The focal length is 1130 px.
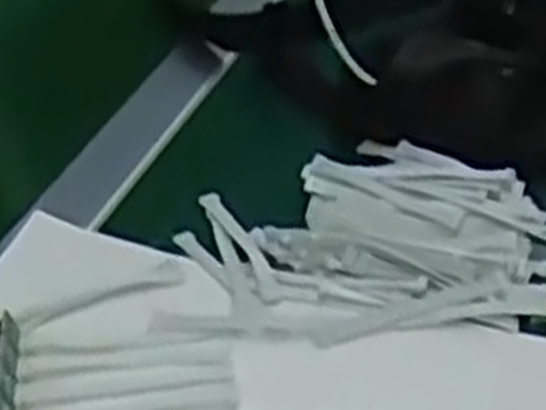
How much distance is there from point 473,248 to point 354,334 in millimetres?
73

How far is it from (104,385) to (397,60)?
0.253 m

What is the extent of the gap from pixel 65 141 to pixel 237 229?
31.06 inches

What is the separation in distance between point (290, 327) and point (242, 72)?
233mm

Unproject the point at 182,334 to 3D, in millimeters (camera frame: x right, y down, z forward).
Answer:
(-41, 58, 508)

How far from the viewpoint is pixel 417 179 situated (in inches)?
22.70

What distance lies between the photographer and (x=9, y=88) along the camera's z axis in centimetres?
129.5

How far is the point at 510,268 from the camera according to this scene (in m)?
0.517

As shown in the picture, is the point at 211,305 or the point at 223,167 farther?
the point at 223,167

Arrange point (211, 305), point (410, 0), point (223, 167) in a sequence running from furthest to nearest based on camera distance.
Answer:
point (410, 0) → point (223, 167) → point (211, 305)

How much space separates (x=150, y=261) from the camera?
55.4 cm

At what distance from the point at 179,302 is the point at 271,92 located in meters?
0.194

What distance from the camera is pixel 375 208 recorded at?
0.556 meters

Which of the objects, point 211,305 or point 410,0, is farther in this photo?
point 410,0

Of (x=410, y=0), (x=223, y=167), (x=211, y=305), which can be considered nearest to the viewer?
(x=211, y=305)

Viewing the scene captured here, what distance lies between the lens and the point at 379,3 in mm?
800

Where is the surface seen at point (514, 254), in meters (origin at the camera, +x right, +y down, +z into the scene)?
(0.113, 0.023, 0.525)

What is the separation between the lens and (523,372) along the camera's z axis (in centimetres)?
48.7

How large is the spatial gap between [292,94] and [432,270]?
7.31 inches

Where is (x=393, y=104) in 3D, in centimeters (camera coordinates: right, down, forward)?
(6.7, -5.6, 62.8)

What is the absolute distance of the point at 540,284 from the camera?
1.689 ft

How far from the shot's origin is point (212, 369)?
0.489m
